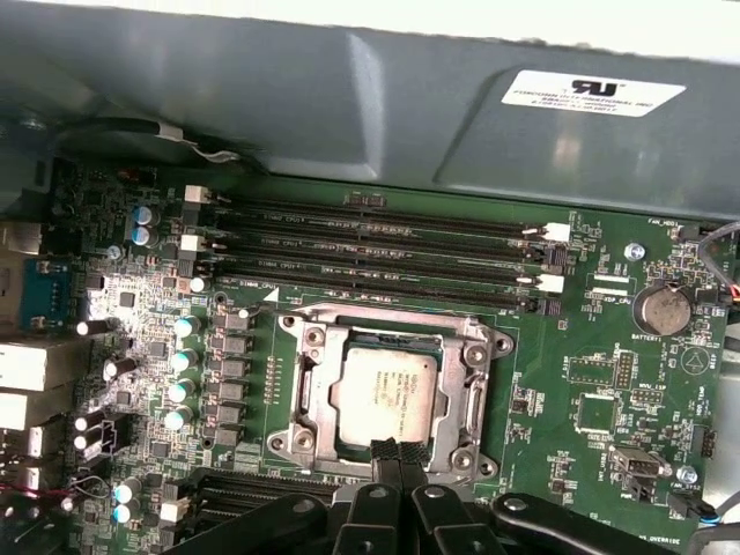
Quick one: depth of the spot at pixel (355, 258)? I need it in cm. 19.9 centimeters
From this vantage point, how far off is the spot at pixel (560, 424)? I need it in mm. 201 millimeters
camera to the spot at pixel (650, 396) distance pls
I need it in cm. 19.9 centimeters
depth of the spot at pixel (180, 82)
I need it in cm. 11.8 centimeters
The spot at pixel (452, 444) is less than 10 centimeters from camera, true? no
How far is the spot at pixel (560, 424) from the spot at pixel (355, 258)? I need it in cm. 11.6 centimeters
